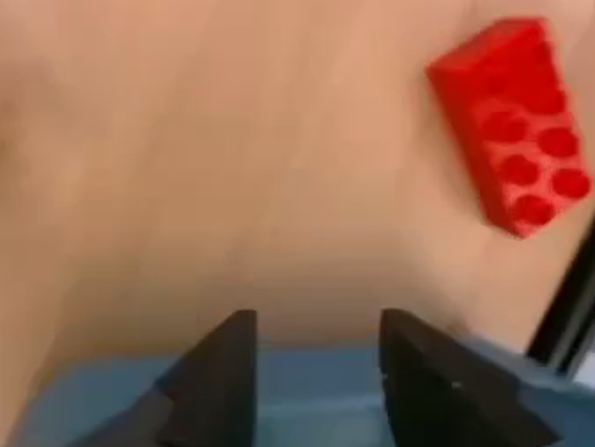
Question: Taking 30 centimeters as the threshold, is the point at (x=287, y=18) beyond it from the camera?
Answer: Nope

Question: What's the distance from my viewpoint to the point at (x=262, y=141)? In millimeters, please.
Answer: 181 millimeters

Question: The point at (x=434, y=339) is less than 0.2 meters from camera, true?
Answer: Yep

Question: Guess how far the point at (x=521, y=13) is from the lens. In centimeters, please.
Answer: 20.3 centimeters

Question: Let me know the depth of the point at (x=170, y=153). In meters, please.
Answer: 0.171 meters

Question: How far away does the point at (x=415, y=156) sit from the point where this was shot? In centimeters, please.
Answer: 20.5 centimeters

